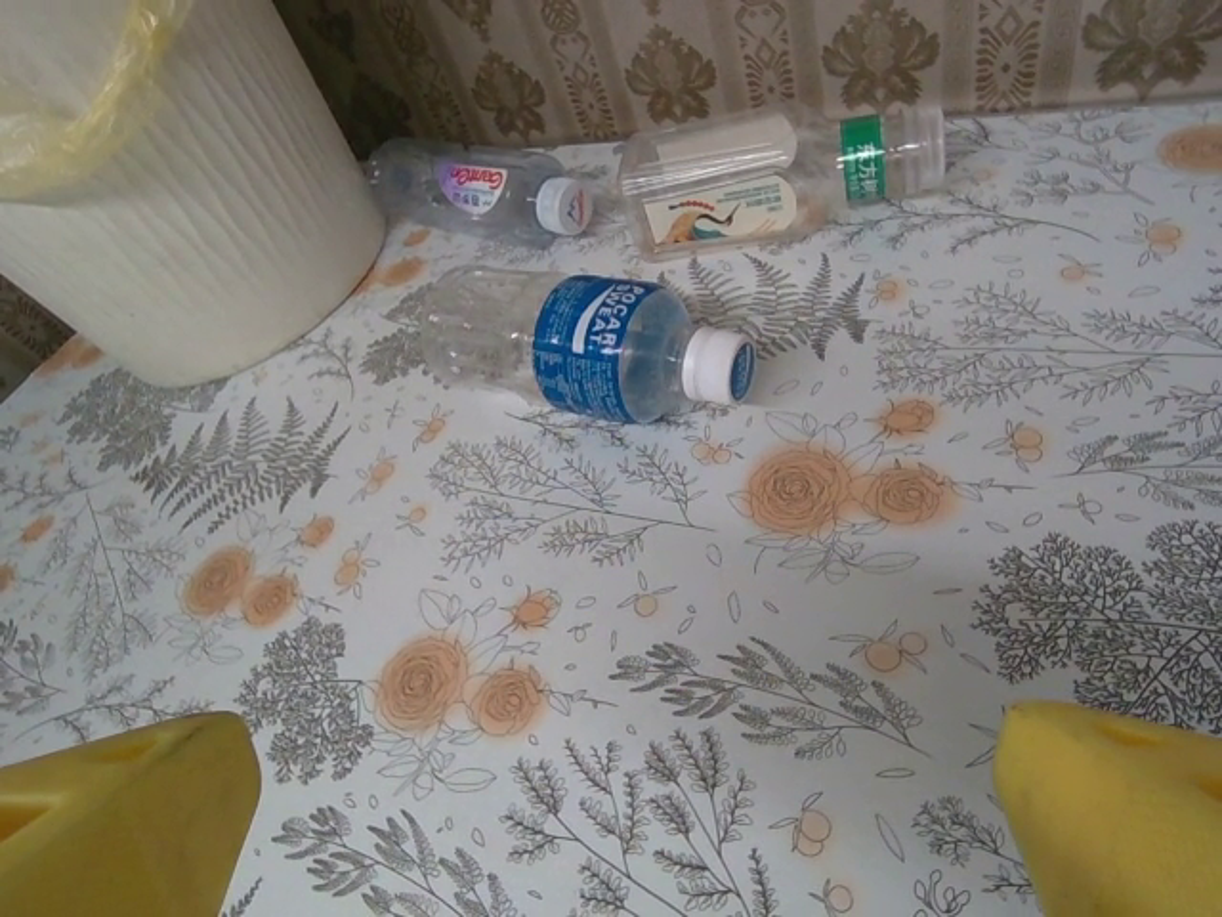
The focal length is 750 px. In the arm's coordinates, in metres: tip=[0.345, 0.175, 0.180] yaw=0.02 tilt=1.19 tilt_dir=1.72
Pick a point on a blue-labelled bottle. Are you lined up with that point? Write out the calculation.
Blue-labelled bottle: at (608, 348)
Where the gripper would land, going straight down: below the image
Error right in the image ≈ -0.035 m
Error up in the image ≈ 0.206 m
Image right, in the arm's axes = (cos(yaw), sin(yaw)) = (cos(0.02), sin(0.02)) = (1.000, 0.020)
Image up, in the arm's axes = (-sin(yaw), cos(yaw)) = (-0.020, 1.000)
Move = error right × image right + error up × image up = -0.035 × (1.000, 0.020) + 0.206 × (-0.020, 1.000) = (-0.039, 0.205) m
New position = tip + move = (0.345, 0.175) + (-0.039, 0.205) = (0.306, 0.380) m
Distance to move = √((-0.039)² + 0.205²) = 0.209 m
Lined up (within 0.02 m)? 0.209 ≥ 0.02, so no
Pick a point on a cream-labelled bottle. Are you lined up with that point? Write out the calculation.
Cream-labelled bottle: at (770, 172)
Where the gripper would land, going straight down: below the image
Error right in the image ≈ 0.048 m
Error up in the image ≈ 0.318 m
Image right, in the arm's axes = (cos(yaw), sin(yaw)) = (cos(0.02), sin(0.02)) = (1.000, 0.020)
Image up, in the arm's axes = (-sin(yaw), cos(yaw)) = (-0.020, 1.000)
Move = error right × image right + error up × image up = 0.048 × (1.000, 0.020) + 0.318 × (-0.020, 1.000) = (0.042, 0.319) m
New position = tip + move = (0.345, 0.175) + (0.042, 0.319) = (0.387, 0.494) m
Distance to move = √(0.042² + 0.319²) = 0.322 m
Lined up (within 0.02 m)? 0.322 ≥ 0.02, so no
